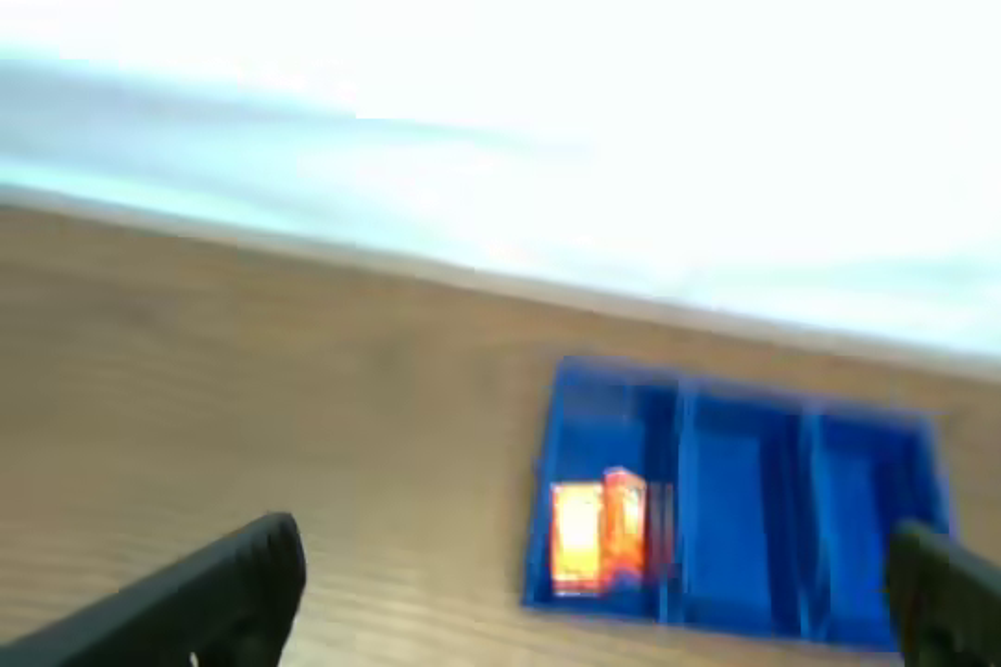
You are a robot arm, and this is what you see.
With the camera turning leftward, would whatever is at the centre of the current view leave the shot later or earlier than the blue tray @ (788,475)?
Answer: Later.
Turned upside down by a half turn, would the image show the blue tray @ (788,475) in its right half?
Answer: No.
